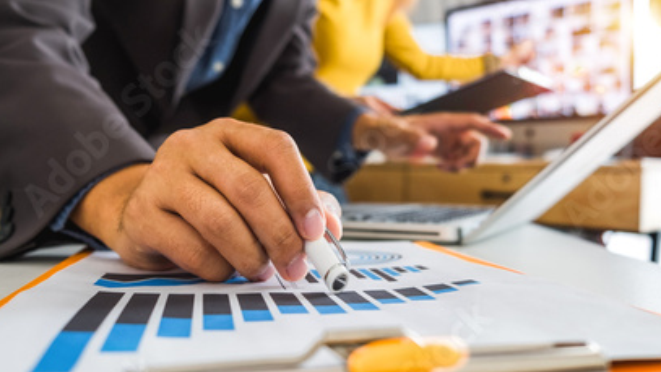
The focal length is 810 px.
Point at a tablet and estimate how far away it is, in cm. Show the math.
Pixel: (488, 93)
Edge pixels: (401, 112), (549, 78)
Size in pixels = √((549 - 401)² + (112 - 78)²) = 152 px
Physical size ≈ 18.5 cm
Distance = focal length × physical size / size in pixels = 810 × 18.5 / 152 = 98.6 cm
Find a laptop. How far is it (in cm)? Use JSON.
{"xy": [535, 189], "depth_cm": 77.1}
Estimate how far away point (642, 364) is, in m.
0.474
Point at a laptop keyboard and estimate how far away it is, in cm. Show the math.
Pixel: (408, 213)
Edge pixels: (343, 215), (489, 210)
Size in pixels = √((489 - 343)² + (215 - 210)²) = 146 px
Physical size ≈ 17.1 cm
Distance = focal length × physical size / size in pixels = 810 × 17.1 / 146 = 94.9 cm
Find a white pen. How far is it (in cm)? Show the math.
Pixel: (328, 260)
Edge pixels: (319, 239), (343, 289)
Size in pixels = √((343 - 319)² + (289 - 239)²) = 55 px
Physical size ≈ 4.0 cm
Distance = focal length × physical size / size in pixels = 810 × 4.0 / 55 = 58.9 cm
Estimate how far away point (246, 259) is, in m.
0.608
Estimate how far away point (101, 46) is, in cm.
100.6
